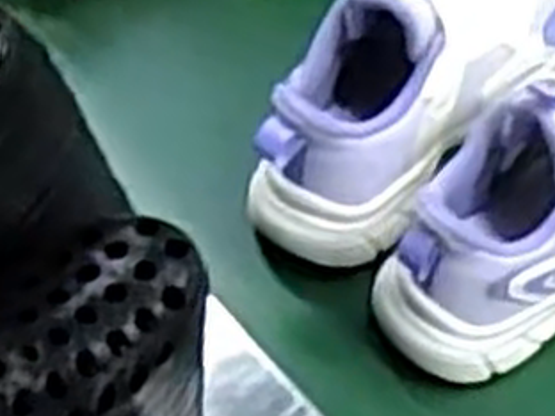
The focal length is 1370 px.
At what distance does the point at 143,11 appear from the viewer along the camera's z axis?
34.36 inches

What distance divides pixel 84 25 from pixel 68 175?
1.077ft

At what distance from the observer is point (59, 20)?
0.859 metres

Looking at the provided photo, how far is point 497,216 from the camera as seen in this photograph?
677mm

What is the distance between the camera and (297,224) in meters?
0.697

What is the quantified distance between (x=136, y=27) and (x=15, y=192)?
0.364m

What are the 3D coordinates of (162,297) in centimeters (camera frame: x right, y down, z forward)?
(-4.2, 3.3, 51.6)

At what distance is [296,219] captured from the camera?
0.697 metres

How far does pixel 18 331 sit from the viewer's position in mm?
494

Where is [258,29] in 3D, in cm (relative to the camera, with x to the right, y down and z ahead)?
(-1.1, -11.5, 88.5)

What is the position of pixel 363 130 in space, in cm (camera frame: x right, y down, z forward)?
(4.2, -3.7, 65.8)

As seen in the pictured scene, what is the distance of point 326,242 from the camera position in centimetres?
69.8

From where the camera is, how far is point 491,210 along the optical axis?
681 mm

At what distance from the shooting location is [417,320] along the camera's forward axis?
2.153 ft

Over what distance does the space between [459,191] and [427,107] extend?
0.180 feet
